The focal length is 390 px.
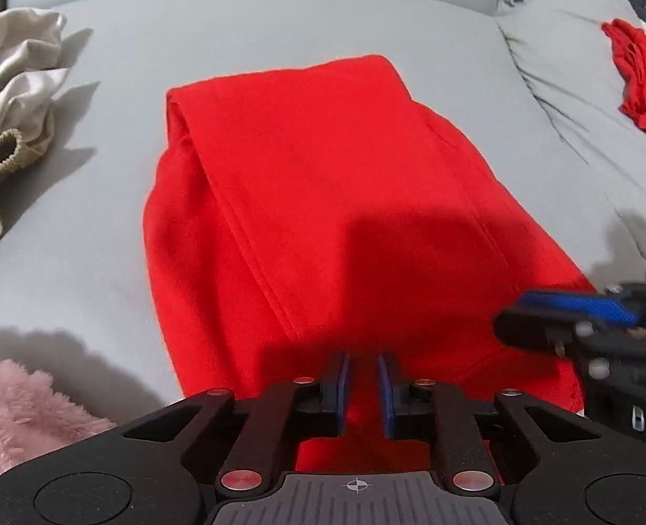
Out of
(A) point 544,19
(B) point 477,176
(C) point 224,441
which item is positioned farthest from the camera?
(A) point 544,19

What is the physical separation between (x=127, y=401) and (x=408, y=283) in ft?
0.45

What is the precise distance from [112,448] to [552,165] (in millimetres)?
379

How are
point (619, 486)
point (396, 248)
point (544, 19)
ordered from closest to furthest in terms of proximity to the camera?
point (619, 486) → point (396, 248) → point (544, 19)

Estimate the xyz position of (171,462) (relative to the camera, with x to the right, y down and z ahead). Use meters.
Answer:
(-0.030, 0.037, 0.063)

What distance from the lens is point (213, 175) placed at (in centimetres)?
19.1

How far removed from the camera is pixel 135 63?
0.32 m

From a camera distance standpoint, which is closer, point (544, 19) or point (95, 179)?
point (95, 179)

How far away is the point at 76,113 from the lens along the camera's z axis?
10.43 inches

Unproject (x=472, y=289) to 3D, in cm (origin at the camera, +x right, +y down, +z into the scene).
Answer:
(7.0, 1.2, 17.4)

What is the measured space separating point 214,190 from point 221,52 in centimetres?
22.9

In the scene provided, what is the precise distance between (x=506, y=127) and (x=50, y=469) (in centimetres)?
39.9

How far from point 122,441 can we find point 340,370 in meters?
0.07

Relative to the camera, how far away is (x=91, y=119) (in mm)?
262

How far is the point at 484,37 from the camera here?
0.47 meters

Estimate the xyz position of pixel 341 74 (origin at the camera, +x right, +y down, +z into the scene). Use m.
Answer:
(0.010, -0.125, 0.239)

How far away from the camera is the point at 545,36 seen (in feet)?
1.43

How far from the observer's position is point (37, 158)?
21.8 centimetres

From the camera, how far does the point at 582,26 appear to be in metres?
0.42

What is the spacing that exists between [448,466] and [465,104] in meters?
0.35

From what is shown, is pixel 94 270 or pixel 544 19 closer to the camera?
pixel 94 270

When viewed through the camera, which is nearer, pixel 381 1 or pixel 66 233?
pixel 66 233

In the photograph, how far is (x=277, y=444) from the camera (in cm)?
7.3
